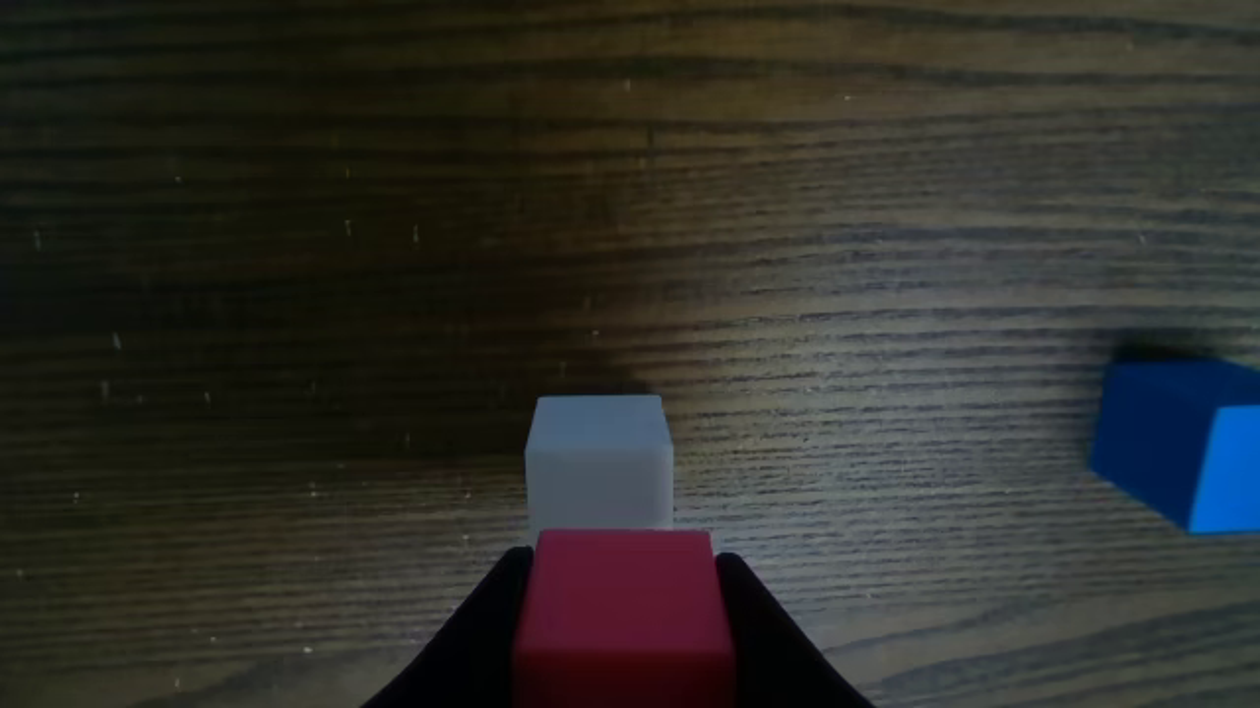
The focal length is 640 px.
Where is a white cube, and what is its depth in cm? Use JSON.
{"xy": [599, 459], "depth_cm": 10.9}
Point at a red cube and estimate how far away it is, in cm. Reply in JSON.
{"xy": [625, 614], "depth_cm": 7.4}
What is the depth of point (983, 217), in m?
0.128
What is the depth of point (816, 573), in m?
0.149
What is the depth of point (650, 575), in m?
0.081
